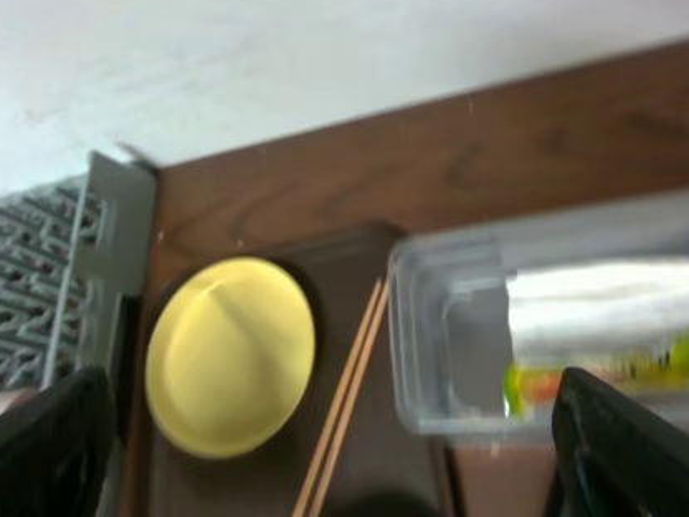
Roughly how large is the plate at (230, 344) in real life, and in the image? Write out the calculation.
Actual size ≈ 18.9 cm
Edges: (230, 260), (230, 456)
Size in pixels = 456 - 260 = 196 px
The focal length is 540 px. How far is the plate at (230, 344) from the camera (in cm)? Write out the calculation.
Distance from the camera = focal length · actual size / size in pixels = 540 · 18.9 / 196 = 52.1 cm
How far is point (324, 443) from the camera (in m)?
0.458
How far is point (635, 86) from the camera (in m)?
0.483
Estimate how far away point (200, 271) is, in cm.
58.8
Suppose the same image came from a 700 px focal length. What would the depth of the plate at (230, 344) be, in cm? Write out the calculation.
Distance from the camera = focal length · actual size / size in pixels = 700 · 18.9 / 196 = 67.5 cm
